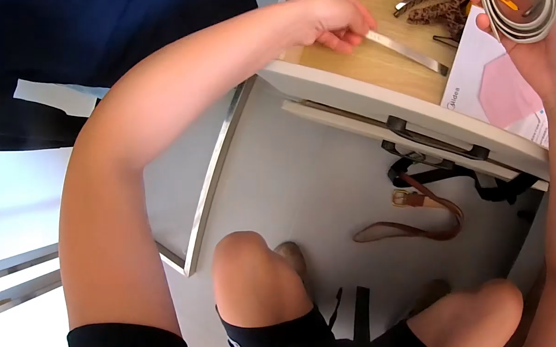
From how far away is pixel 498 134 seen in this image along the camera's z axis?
197mm

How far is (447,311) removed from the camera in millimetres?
354

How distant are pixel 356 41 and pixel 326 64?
0.05 meters

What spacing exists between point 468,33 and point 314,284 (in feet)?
2.13

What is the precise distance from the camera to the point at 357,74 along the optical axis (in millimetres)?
332

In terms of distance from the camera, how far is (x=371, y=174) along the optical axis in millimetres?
643

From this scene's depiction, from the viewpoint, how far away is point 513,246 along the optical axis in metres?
0.53

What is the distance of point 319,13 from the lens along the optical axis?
9.10 inches

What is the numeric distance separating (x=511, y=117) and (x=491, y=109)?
3.1 cm

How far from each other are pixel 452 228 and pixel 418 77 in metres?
0.45

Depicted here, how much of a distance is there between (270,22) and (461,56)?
0.755 ft

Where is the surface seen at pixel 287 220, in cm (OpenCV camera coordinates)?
(2.3, 12.0, 72.0)

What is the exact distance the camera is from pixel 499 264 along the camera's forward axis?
53.1 cm

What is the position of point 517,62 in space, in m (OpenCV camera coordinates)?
(0.209, -0.101, 0.170)

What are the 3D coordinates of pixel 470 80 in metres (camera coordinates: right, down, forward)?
(0.227, -0.113, 0.270)

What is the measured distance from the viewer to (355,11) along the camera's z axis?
0.26 metres

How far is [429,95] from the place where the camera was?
0.30 m
